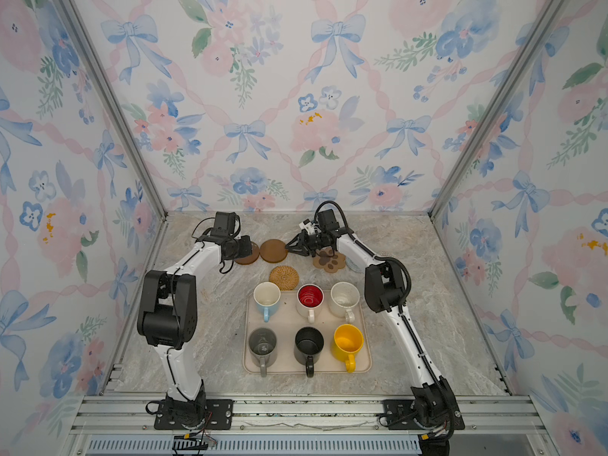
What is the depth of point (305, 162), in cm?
108.1
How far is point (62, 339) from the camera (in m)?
0.691
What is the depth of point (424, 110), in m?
0.923
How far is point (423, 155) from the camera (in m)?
1.051
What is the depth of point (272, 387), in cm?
80.3
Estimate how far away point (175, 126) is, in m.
0.963
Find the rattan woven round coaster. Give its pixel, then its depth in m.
(286, 277), 1.022 m
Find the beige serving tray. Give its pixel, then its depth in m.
(286, 320), 0.930 m
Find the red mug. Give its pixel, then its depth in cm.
(310, 297), 94.6 cm
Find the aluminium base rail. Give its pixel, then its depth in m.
(264, 425), 0.742 m
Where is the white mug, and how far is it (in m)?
(345, 295), 0.935 m
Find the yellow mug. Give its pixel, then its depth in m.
(348, 339), 0.859 m
